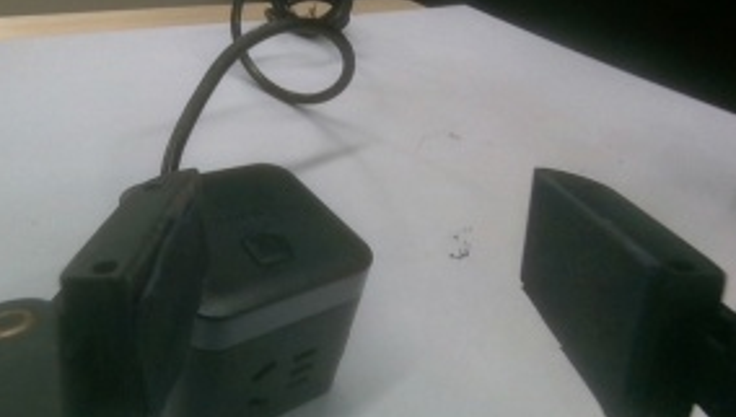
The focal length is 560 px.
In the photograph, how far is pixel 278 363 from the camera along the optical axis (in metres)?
0.156

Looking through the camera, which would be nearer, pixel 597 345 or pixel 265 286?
pixel 597 345

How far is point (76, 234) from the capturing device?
21.5cm

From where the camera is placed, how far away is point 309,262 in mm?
150

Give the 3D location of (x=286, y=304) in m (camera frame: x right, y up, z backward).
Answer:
(-0.021, -0.024, -0.143)

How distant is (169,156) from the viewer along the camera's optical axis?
222 millimetres

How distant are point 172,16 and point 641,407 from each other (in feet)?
1.646

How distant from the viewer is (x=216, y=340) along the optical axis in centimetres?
13.4

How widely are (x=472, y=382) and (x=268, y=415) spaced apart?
7.8cm

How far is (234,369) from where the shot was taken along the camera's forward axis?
0.144 metres

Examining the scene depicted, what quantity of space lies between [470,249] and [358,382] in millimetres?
105

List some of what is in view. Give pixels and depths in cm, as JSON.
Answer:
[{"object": "dark cube-shaped power socket", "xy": [273, 296], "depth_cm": 14.0}]

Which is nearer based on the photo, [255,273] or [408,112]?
[255,273]

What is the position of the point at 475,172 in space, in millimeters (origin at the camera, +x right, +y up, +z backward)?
(64, 22, -347)

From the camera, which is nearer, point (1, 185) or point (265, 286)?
point (265, 286)

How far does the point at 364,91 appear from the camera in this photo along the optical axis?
1.335ft

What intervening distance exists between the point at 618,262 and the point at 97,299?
0.216 feet

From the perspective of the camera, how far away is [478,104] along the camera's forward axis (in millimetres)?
440
